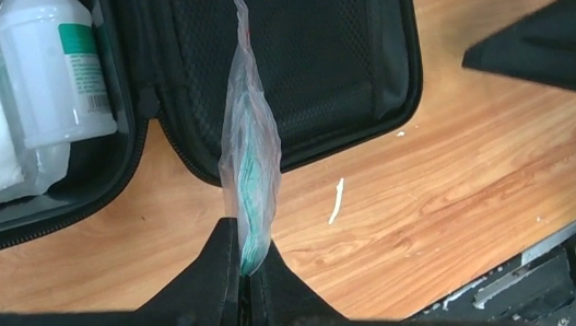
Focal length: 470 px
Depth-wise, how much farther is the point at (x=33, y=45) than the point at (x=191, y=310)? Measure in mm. About 137 mm
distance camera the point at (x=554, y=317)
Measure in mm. About 433 mm
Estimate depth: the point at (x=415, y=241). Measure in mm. About 370 mm
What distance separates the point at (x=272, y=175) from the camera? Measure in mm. About 130 mm
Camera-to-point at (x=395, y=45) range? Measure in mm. About 333 mm
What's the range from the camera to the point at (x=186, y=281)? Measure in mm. About 93 mm
